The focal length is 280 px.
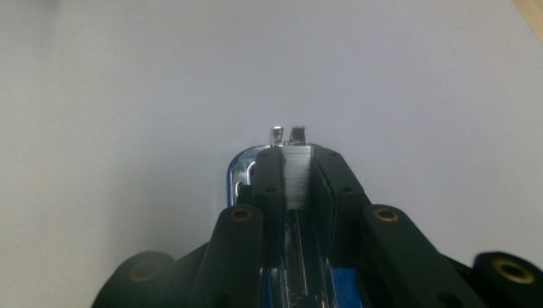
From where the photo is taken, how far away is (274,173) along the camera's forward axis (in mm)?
84

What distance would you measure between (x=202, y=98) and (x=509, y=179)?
0.18 m

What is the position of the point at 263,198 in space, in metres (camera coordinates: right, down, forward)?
(-0.002, 0.012, 0.074)

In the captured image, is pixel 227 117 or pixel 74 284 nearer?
pixel 74 284

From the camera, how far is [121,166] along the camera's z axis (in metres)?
0.15

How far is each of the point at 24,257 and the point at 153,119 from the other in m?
0.09

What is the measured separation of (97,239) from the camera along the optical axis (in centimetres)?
13.4

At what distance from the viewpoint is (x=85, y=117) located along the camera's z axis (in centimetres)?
16.3

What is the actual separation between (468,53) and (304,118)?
13.0 centimetres

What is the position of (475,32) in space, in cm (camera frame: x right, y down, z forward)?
(14.9, -8.8, 20.1)

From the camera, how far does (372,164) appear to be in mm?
155

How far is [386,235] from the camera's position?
60 millimetres

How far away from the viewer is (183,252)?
5.23 inches

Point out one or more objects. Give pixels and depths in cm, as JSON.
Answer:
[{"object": "chrome nose", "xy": [240, 173], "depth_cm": 12.3}]

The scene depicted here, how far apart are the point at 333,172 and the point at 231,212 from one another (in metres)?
0.03

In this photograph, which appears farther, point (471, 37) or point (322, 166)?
point (471, 37)

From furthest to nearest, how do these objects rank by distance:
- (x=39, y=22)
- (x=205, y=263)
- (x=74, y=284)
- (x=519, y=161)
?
(x=39, y=22) → (x=519, y=161) → (x=74, y=284) → (x=205, y=263)

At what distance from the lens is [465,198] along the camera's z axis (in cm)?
14.8
